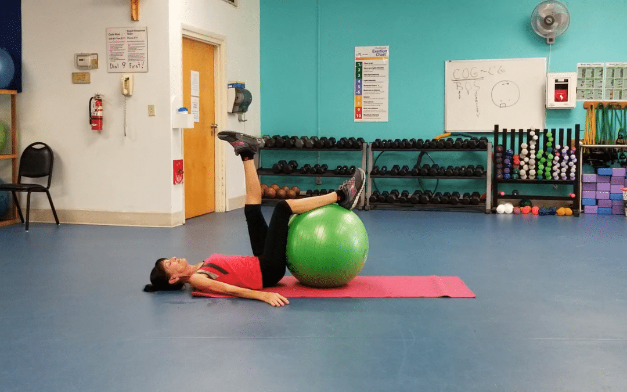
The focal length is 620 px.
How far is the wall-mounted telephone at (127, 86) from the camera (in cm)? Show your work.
Edges: (126, 74), (126, 96)
Real size across the view ~ 22.7 cm
Size in the image = 96 - 74 = 22 px
Depth = focal length * real size / size in the image = 620 * 22.7 / 22 = 639.7 cm
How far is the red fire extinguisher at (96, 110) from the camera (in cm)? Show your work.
Edges: (96, 94), (96, 130)
Real size across the view ~ 37.2 cm
Size in the image = 130 - 94 = 36 px
Depth = focal length * real size / size in the image = 620 * 37.2 / 36 = 640.7 cm
